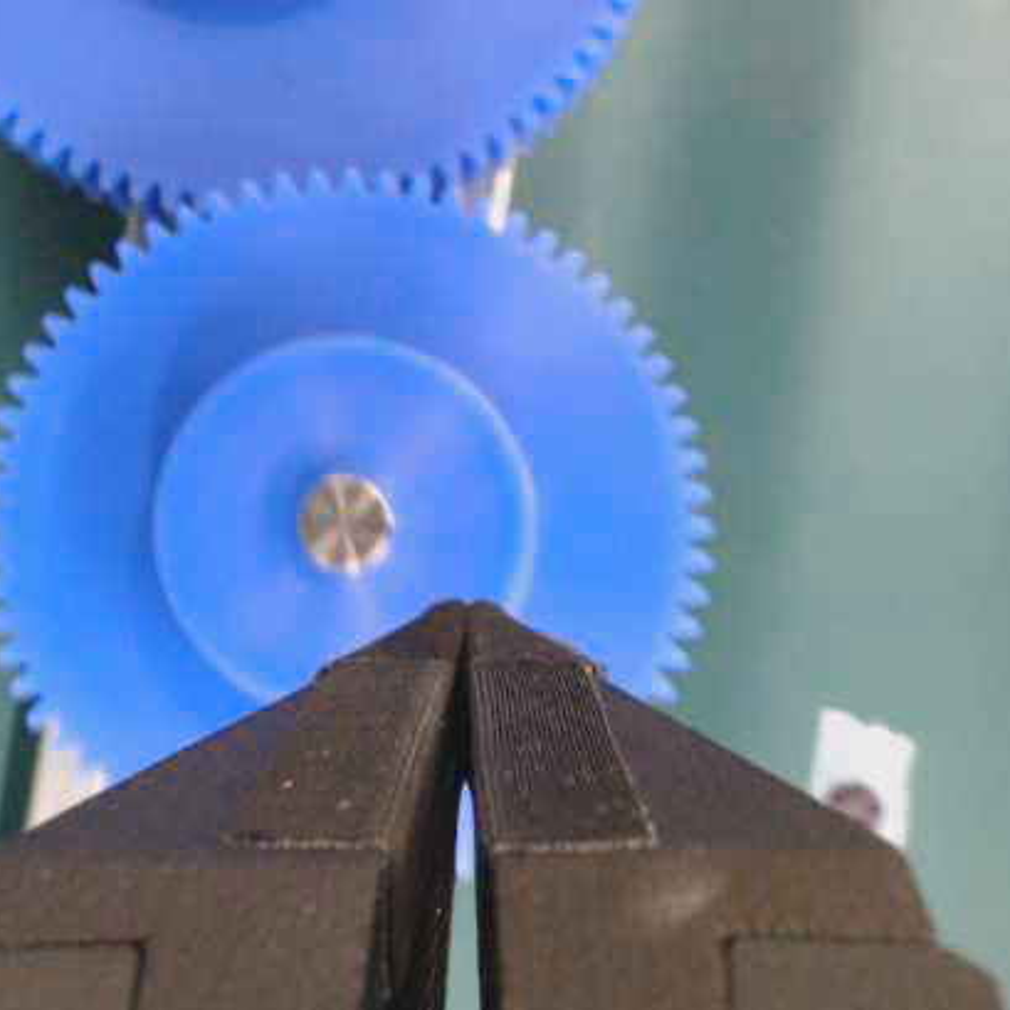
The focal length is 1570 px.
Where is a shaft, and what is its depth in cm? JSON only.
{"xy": [349, 524], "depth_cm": 20.3}
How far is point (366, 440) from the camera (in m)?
0.20
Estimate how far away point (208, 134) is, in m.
0.23
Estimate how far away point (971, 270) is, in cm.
30.4
